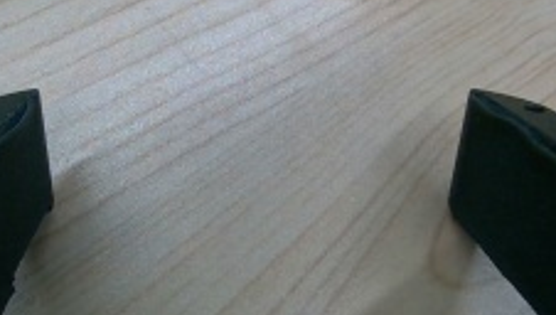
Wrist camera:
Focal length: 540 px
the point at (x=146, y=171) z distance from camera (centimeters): 10
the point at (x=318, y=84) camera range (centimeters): 11
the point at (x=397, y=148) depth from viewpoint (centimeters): 11
